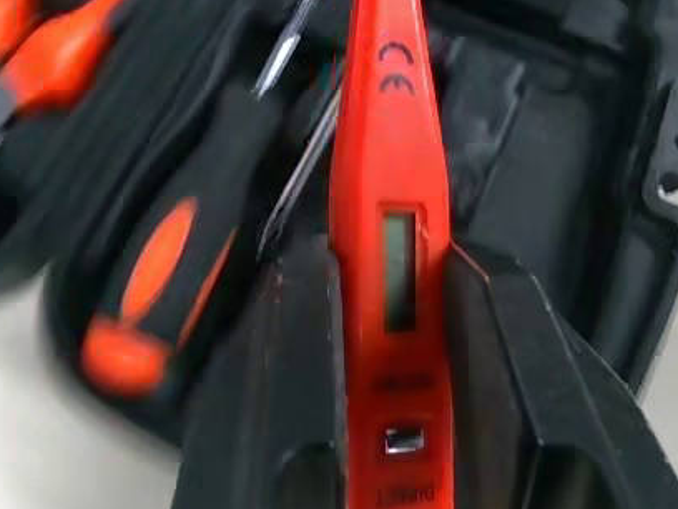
1. What's the camera depth reading for the spot at pixel (444, 97)? (in mm) Tell me briefly.
Around 175 millimetres.
2. between the spot at pixel (284, 315) and the spot at pixel (609, 180) which is further from camera
Tell me briefly.
The spot at pixel (609, 180), it's more distant.
3. How much is the distance from the spot at pixel (123, 50) to the spot at pixel (233, 4)? (in mm) Tell me briefly.
They're about 31 millimetres apart.
